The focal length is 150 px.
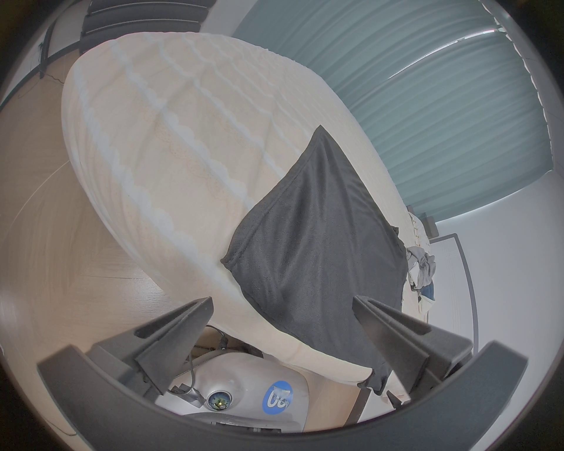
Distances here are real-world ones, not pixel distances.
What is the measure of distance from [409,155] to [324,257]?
68.47 inches

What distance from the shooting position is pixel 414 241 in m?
1.000

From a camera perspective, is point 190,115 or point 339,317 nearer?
point 190,115

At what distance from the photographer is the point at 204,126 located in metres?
0.148

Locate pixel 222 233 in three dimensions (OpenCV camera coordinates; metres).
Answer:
(-0.053, 0.007, 0.135)

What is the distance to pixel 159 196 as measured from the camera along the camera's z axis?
109mm

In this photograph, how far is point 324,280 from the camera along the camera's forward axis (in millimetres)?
186

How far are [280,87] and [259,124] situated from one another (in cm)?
24.1

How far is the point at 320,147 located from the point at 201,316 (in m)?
0.334

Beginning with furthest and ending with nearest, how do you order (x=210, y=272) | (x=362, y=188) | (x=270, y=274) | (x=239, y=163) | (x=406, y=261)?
1. (x=406, y=261)
2. (x=362, y=188)
3. (x=239, y=163)
4. (x=270, y=274)
5. (x=210, y=272)

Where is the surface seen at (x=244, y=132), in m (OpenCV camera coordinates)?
(-0.049, -0.126, 0.183)

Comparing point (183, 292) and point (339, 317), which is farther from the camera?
point (339, 317)

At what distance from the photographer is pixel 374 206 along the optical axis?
41.8cm

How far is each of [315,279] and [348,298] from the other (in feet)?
0.276

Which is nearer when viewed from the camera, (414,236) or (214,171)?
(214,171)

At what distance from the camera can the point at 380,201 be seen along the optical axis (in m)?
0.516

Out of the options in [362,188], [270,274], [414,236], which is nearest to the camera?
[270,274]

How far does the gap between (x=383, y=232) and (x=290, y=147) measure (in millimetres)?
385

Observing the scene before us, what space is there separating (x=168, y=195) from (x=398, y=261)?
648 mm

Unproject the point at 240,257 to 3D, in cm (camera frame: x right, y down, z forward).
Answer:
(-3.5, 2.7, 12.8)

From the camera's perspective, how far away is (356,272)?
0.243 meters

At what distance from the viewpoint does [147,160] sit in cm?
10.5

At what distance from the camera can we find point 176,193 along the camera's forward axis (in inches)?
4.65
